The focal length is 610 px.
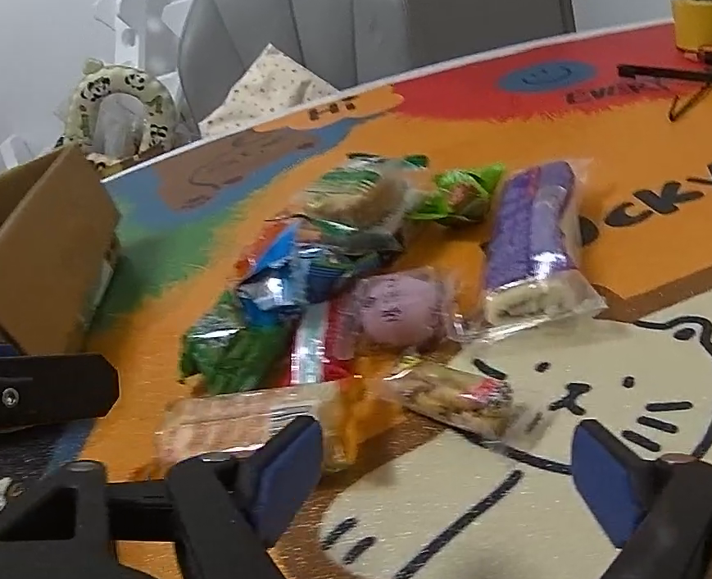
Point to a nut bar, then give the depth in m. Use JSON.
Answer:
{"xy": [455, 393], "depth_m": 0.237}

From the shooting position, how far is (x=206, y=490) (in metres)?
0.087

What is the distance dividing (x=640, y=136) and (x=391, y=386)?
28.6 centimetres

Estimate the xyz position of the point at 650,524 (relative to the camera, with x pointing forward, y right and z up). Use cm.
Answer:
(7.0, 3.8, -3.1)

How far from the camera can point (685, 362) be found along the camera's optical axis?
231 mm

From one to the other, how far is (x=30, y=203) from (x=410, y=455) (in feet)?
0.933

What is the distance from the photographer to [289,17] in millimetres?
1170

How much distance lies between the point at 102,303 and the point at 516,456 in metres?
0.331

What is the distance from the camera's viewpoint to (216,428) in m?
0.251

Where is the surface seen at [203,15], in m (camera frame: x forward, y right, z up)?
(1.142, -0.325, 0.551)

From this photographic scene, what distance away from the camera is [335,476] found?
24.4cm

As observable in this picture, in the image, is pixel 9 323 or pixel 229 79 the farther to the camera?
pixel 229 79

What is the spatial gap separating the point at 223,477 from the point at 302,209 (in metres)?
0.250

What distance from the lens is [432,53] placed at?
2.050 metres

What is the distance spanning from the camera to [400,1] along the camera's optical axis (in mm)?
1039

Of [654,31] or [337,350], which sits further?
[654,31]

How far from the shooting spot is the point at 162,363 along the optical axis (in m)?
0.347

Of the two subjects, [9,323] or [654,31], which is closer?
[9,323]
